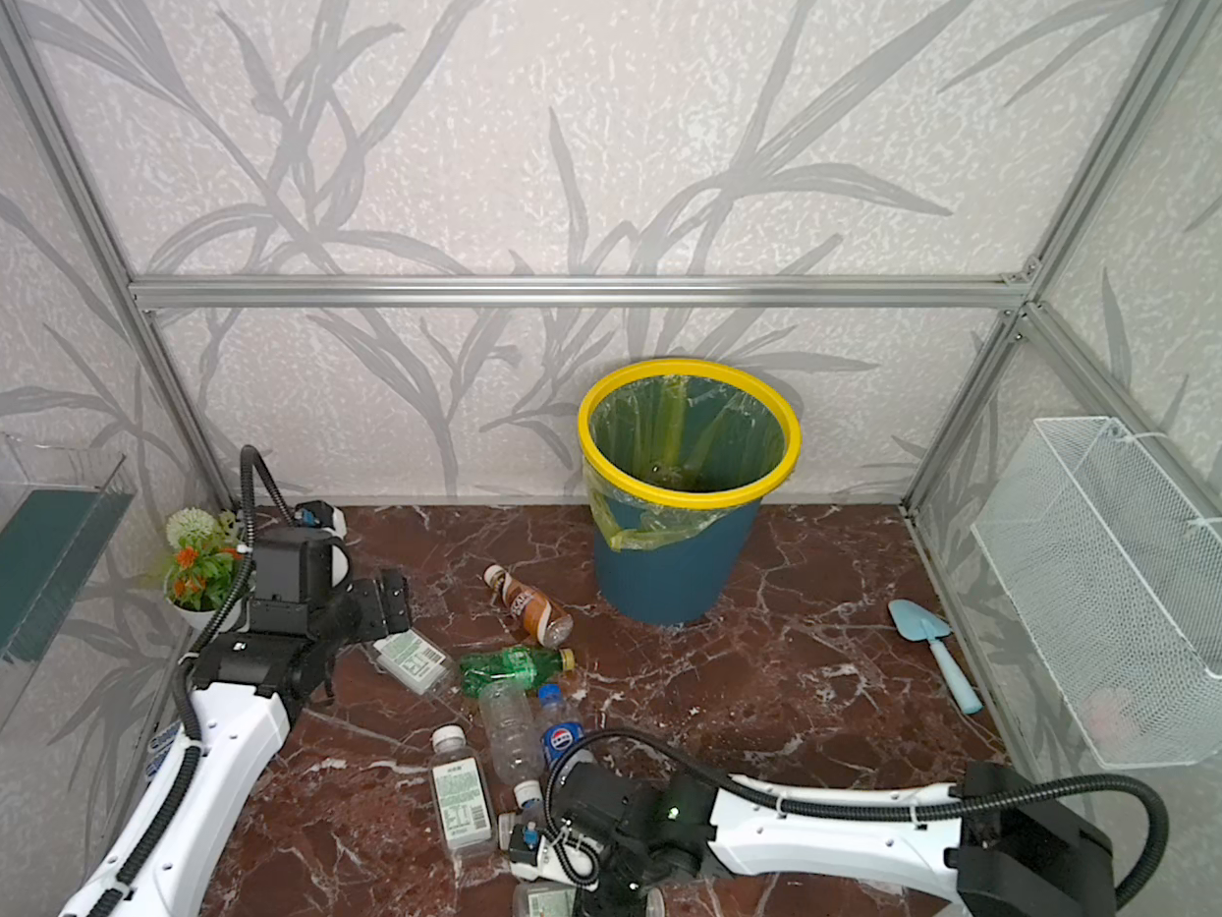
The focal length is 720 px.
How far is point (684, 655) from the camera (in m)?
1.050
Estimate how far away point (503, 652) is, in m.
1.019
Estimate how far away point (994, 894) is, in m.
0.419
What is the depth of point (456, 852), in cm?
84.7
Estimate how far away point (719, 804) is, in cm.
58.0
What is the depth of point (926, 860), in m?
0.457
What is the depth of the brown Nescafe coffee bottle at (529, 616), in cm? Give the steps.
Edge pixels: (492, 590), (566, 642)
Actual size ≈ 13.8 cm
Size in pixels = sqrt((566 - 492)^2 + (642 - 590)^2) = 90 px
Depth = focal length * actual size / size in pixels = 720 * 13.8 / 90 = 110.4 cm
